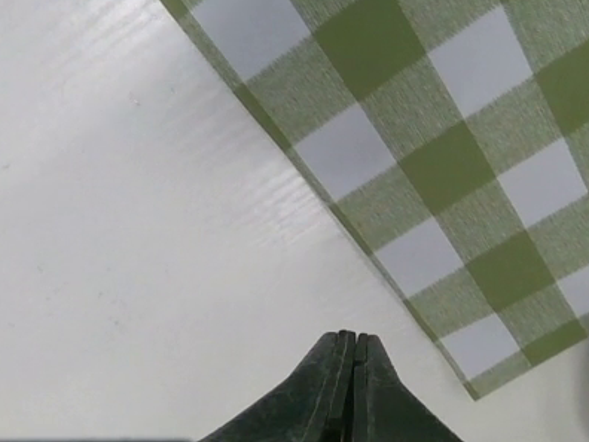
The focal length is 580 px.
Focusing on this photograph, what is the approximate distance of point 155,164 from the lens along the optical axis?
19.2 cm

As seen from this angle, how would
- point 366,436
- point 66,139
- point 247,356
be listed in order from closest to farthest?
point 366,436
point 66,139
point 247,356

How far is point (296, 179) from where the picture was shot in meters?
0.192

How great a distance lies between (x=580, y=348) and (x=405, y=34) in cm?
14.4

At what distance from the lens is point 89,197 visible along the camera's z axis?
0.199 metres

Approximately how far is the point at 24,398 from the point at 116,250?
0.085 meters

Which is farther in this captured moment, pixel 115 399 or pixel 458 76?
pixel 115 399

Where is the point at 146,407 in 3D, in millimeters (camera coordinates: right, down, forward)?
(-61, 77, 243)

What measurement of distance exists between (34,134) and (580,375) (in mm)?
221

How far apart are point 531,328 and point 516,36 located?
111mm

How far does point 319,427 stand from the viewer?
83 millimetres

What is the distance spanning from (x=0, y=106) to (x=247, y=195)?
0.075 m

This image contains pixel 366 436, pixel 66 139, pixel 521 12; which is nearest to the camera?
pixel 366 436

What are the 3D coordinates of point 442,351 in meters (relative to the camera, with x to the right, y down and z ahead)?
(0.059, 0.052, 0.224)

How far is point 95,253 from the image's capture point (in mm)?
209

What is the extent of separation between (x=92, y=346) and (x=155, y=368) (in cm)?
2.4

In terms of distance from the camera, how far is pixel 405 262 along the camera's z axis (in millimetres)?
206

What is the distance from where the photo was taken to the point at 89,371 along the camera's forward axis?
234 mm

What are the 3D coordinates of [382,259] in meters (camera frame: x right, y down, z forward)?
(0.032, 0.014, 0.205)

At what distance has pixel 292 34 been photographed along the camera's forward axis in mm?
171

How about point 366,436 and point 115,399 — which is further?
point 115,399

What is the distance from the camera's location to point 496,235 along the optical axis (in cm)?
19.9

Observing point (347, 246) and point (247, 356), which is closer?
point (347, 246)
